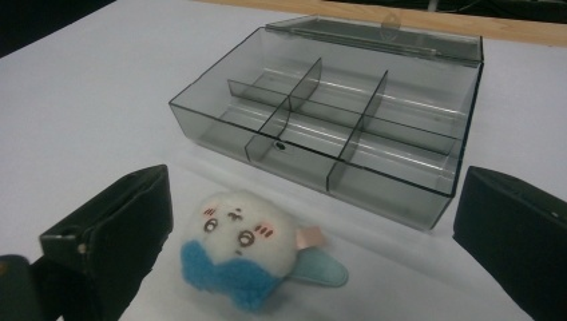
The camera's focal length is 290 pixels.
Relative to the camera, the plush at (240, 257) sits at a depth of 0.139m.
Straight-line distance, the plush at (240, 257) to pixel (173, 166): 0.114m.
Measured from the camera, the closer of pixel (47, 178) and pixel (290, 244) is pixel (290, 244).
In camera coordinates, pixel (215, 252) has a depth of 0.141m.
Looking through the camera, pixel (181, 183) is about 0.211m away.
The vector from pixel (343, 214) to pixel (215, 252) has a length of 0.082m.
